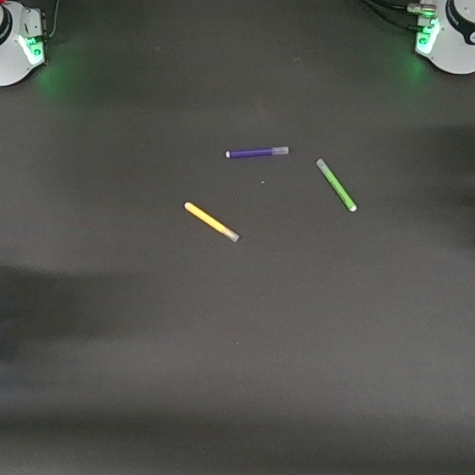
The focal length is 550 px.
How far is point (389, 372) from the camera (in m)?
1.012
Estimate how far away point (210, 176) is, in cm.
116.8
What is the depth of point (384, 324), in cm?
104.1
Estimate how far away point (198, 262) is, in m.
1.103
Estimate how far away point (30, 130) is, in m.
1.222
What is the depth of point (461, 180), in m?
1.138
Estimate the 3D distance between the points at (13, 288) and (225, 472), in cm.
53.4
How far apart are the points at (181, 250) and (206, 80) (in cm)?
40.3
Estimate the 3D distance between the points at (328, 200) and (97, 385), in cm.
58.1
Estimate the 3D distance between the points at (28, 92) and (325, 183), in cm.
70.1
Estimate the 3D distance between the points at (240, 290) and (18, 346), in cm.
43.7
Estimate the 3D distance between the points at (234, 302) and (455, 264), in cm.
43.5
